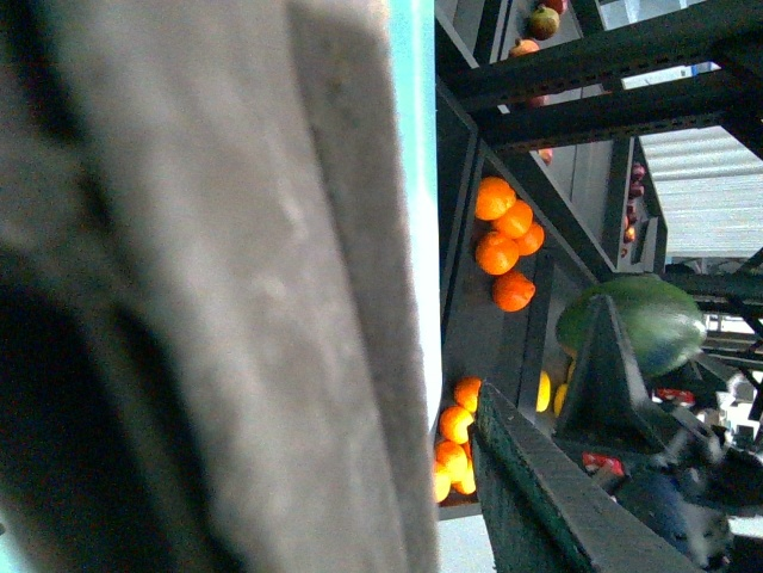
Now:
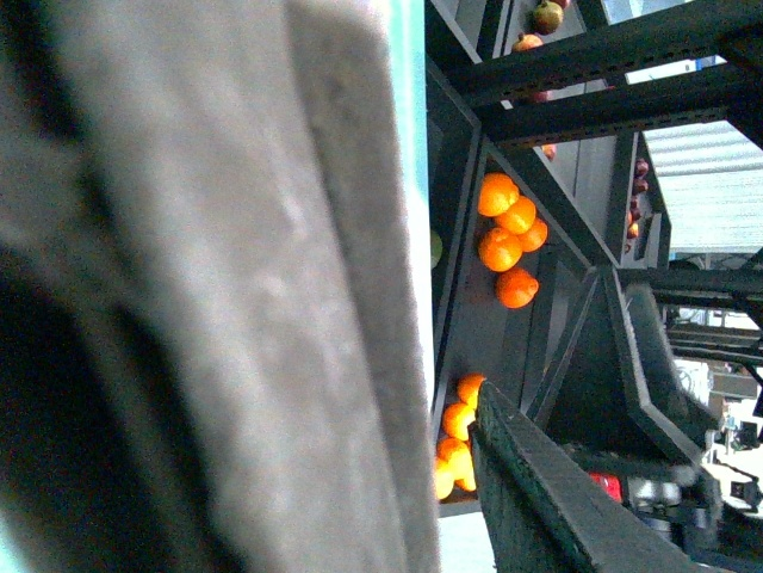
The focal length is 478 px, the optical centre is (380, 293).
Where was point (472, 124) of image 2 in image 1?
[469, 129]
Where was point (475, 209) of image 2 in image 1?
[471, 213]
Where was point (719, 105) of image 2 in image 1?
[714, 111]
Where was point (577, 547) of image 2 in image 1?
on the gripper
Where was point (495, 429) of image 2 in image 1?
on the gripper
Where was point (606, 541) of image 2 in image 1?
on the gripper
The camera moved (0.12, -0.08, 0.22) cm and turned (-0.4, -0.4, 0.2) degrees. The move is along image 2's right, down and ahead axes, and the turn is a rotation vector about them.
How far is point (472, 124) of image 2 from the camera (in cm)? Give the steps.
Match in image 1: (469, 129)
Lens distortion: small
With the camera's turn undone = (469, 129) rotated by (0.4, 0.4, -0.2) degrees = (472, 125)
Parallax in y = 125 - 124 = 1 px, too small to triangulate
Depth ≈ 88.7 cm
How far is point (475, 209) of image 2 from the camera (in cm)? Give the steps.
Match in image 1: (471, 213)
Lens distortion: small
With the camera's turn undone = (471, 213) rotated by (0.4, 0.4, -0.2) degrees = (474, 209)
Parallax in x = 474 - 475 = -1 px, too small to triangulate
Depth ≈ 89.7 cm
